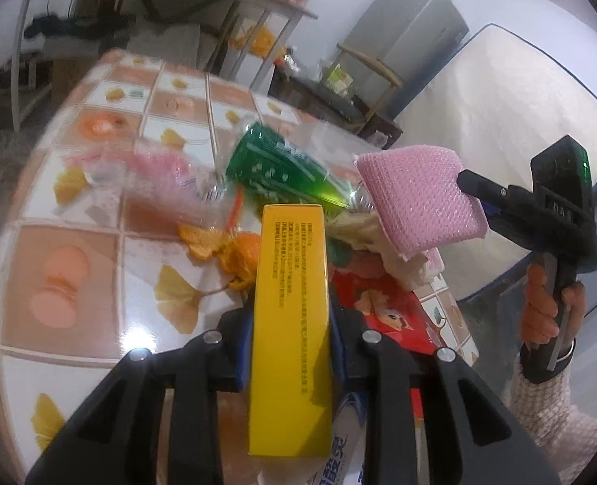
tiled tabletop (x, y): (90, 279)
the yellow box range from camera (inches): 4
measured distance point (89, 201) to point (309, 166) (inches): 8
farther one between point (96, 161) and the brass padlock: brass padlock not visible
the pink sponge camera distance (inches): 7
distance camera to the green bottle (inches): 9
